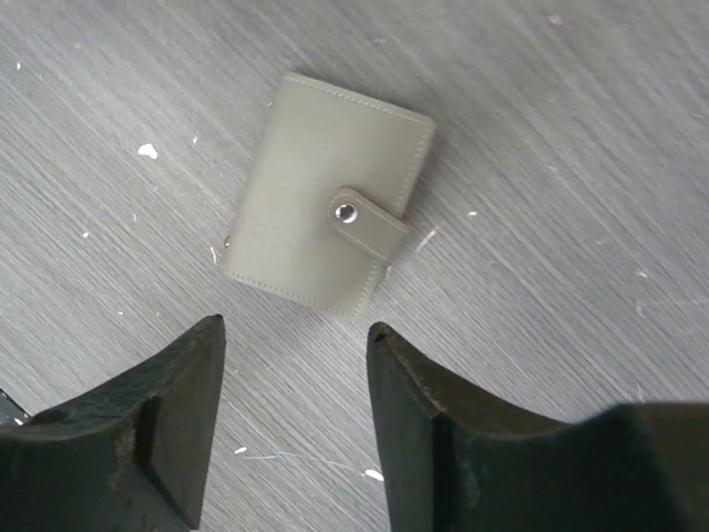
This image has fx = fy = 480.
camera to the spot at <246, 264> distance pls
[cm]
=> Estimated at 24.0 cm.
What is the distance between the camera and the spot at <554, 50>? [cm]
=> It's 22.4 cm away.
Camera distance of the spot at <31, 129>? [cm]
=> 24.5 cm from the camera.
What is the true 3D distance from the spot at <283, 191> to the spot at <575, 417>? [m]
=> Around 0.197 m, point to point.
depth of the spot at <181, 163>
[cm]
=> Approximately 24.6 cm.
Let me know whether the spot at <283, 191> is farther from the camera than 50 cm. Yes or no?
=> No.
